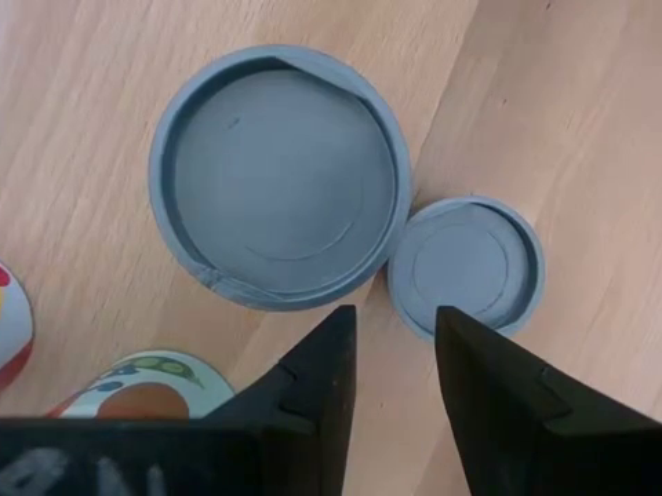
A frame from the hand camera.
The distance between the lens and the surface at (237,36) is 0.161 metres.
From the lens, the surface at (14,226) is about 0.171 metres away.
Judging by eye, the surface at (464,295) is 0.190 metres from the camera.
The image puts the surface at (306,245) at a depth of 0.120 metres.
